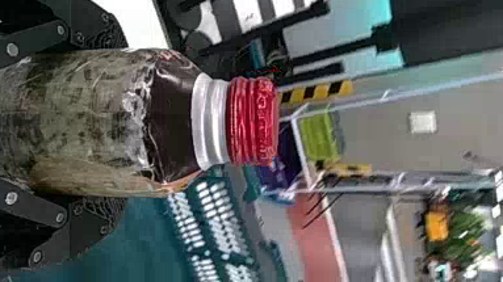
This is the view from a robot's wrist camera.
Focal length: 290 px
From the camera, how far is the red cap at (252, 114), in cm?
12.5 cm.
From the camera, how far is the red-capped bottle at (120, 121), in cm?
11.4 cm.
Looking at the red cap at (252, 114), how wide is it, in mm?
24 mm.
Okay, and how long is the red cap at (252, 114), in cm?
3.9 cm.
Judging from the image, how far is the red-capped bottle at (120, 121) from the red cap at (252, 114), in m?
0.055 m.
